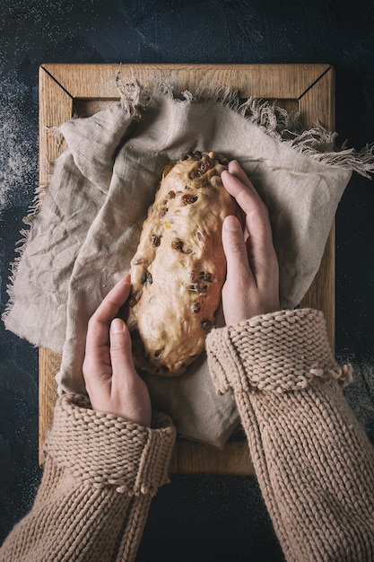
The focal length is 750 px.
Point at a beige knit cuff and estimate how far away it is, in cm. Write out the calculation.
Location: (273, 352)
Edge pixels: (208, 359), (328, 348)
Apparent size = sqrt((328 - 208)^2 + (359 - 348)^2) = 121 px
True size ≈ 11.5 cm
Depth = focal length * true size / apparent size = 750 * 11.5 / 121 = 71.3 cm
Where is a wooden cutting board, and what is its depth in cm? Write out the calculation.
Location: (240, 78)
Edge pixels: (187, 67), (187, 469)
Apparent size = 469 - 67 = 402 px
True size ≈ 42.0 cm
Depth = focal length * true size / apparent size = 750 * 42.0 / 402 = 78.4 cm
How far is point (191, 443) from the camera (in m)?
0.800
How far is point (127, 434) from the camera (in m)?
0.724
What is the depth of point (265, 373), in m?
0.712
